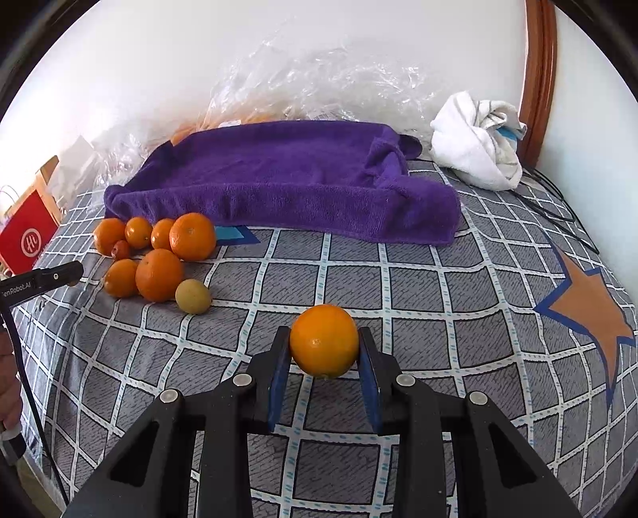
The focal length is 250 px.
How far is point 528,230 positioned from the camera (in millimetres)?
192

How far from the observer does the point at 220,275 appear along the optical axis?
17.2cm

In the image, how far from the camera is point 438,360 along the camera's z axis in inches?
4.87

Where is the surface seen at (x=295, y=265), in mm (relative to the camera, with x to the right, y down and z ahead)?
(-20, -4, 175)

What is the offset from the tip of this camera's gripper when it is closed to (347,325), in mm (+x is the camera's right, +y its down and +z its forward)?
(9, -14, -28)

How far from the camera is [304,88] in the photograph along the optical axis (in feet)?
1.187

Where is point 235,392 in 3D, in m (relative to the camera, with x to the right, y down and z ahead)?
(-0.028, 0.038, 0.067)

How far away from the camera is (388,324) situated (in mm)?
141

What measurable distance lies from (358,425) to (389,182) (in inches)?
6.49

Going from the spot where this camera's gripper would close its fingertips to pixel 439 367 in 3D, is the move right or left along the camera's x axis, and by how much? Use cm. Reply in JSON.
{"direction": "right", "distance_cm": 6.4}

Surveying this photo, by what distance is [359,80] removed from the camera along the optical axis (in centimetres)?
32.4

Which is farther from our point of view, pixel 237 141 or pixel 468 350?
pixel 237 141

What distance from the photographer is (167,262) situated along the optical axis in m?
0.152

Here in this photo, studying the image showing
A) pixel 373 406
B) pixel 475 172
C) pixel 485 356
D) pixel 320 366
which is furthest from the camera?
pixel 475 172

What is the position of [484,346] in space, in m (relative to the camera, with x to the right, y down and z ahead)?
(0.099, 0.046, 0.123)

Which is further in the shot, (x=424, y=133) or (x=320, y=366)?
(x=424, y=133)

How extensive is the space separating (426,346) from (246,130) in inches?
14.90

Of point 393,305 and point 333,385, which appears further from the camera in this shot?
point 393,305

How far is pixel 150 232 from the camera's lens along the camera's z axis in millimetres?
198

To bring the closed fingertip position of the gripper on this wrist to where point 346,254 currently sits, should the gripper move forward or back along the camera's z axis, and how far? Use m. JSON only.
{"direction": "forward", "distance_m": 0.052}

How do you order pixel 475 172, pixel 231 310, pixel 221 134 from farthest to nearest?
1. pixel 221 134
2. pixel 475 172
3. pixel 231 310

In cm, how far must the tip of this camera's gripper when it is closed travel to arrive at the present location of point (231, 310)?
6.7

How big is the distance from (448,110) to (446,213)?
8.97 inches

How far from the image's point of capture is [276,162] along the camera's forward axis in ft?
0.930

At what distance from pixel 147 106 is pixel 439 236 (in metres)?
0.688

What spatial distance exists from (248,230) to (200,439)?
0.544ft

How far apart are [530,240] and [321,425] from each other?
0.248 meters
